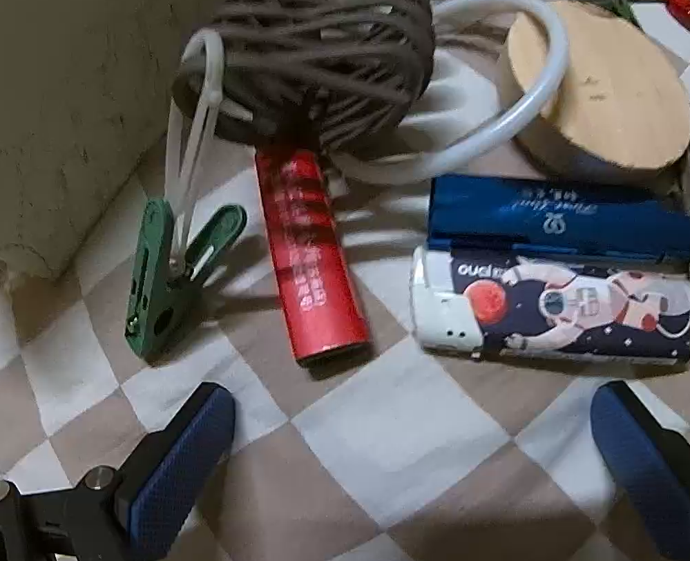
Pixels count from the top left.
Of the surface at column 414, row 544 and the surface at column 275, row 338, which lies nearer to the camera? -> Going with the surface at column 414, row 544.
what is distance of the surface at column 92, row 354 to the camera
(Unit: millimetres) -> I'd estimate 121 mm.
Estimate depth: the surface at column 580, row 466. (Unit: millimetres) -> Around 85 mm.
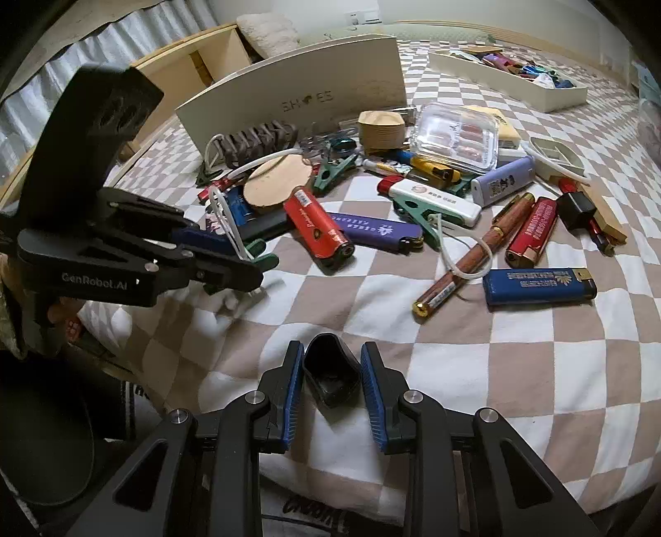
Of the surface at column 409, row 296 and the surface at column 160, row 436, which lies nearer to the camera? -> Going with the surface at column 160, row 436.
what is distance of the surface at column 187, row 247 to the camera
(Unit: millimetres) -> I'd estimate 120 mm.
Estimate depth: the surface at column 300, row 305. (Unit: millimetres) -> Around 149 mm.
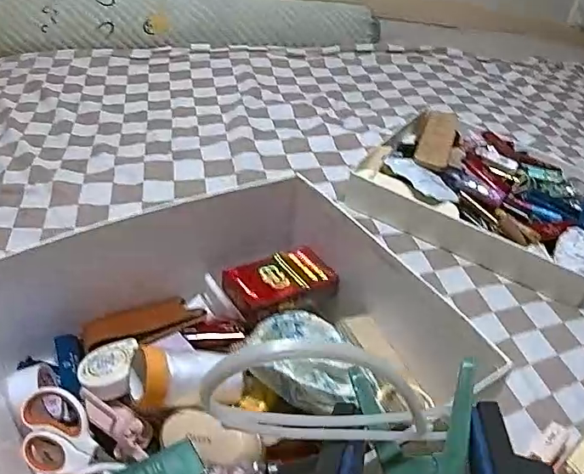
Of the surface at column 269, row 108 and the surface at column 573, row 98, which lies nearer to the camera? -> Going with the surface at column 269, row 108.
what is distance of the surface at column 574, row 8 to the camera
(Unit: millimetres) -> I'd estimate 1353 mm.
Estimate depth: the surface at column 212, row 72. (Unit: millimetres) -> Around 930 mm.
